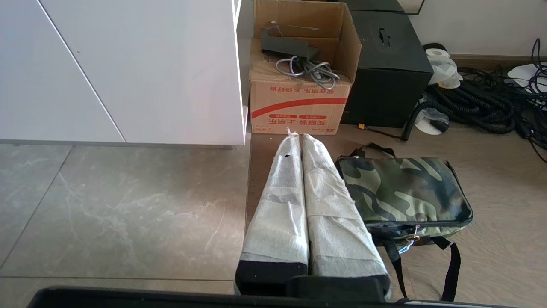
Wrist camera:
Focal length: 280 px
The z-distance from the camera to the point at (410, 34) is 0.994 m.
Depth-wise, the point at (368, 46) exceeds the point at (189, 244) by 0.171 m.
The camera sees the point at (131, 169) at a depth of 0.912 m.
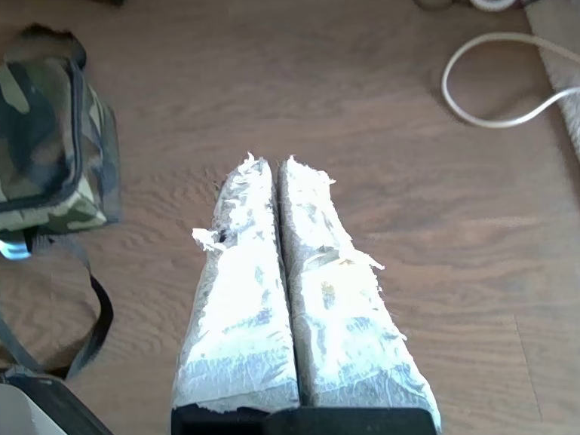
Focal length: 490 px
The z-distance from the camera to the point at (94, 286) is 0.631 m.
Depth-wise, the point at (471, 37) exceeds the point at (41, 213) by 0.244 m.
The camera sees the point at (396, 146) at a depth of 0.746 m.
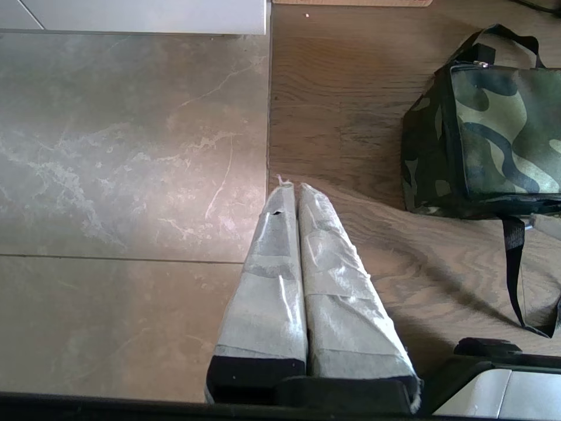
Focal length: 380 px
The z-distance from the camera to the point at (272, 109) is 0.716 m.
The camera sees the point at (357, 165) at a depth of 0.703 m.
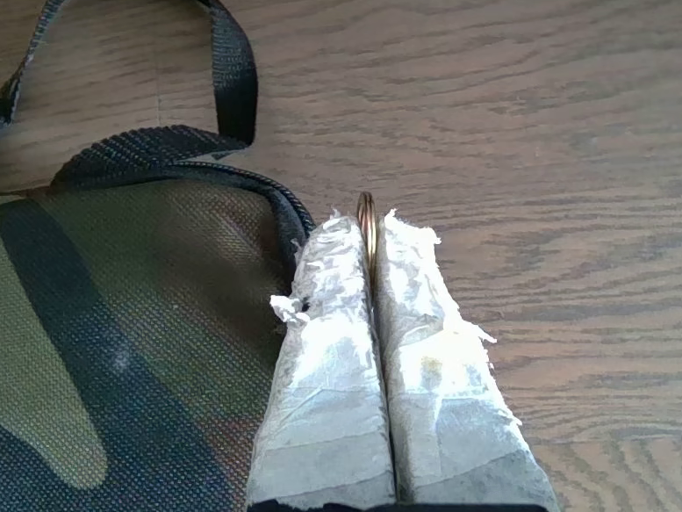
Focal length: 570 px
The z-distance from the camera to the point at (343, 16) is 0.363 m.
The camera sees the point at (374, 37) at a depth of 0.358 m.
